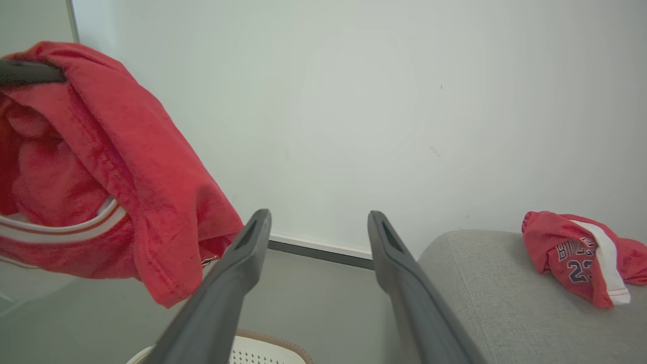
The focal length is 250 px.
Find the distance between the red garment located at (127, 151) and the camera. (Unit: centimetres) 17.3
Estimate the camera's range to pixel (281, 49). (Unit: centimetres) 66.3
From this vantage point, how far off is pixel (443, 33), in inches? 22.2
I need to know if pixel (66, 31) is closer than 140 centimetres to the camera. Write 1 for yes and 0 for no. 1
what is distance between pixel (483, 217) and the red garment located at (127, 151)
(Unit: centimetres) 81.5
